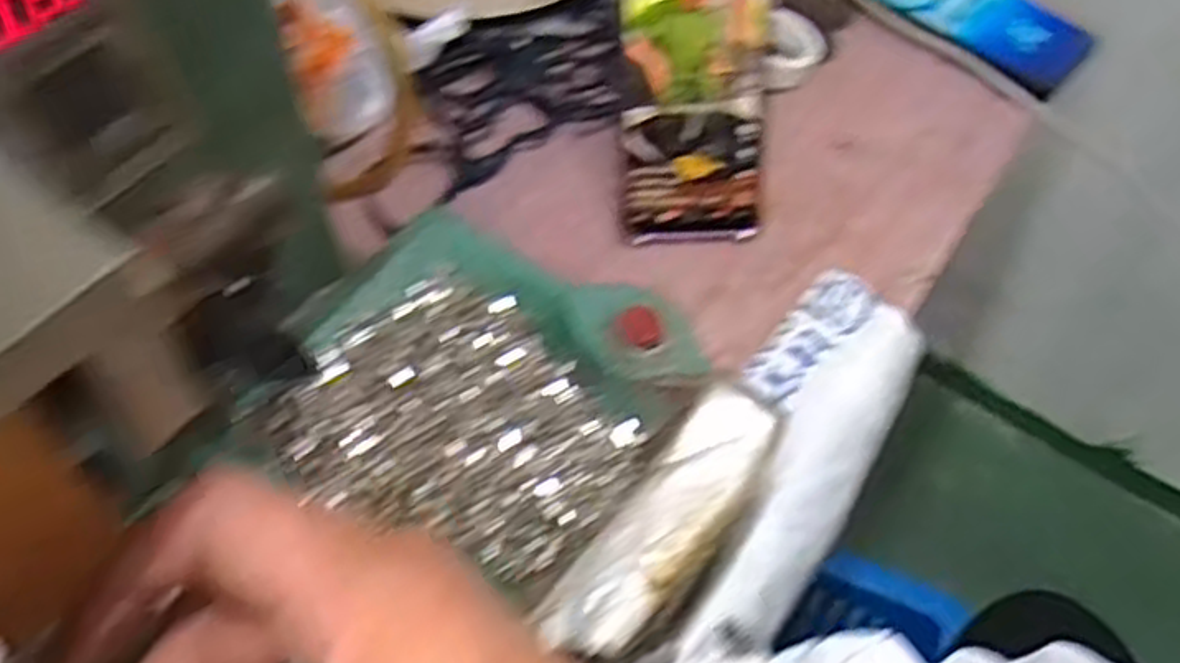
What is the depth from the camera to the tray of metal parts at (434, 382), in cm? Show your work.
Edge pixels: (301, 309), (637, 475)
True size across the line of sight ≈ 15.2 cm
Size in the image = sqrt((637 - 301)^2 + (475 - 309)^2) = 375 px
Focal length ≈ 1020 px
Depth = focal length * true size / size in the image = 1020 * 15.2 / 375 = 41.3 cm
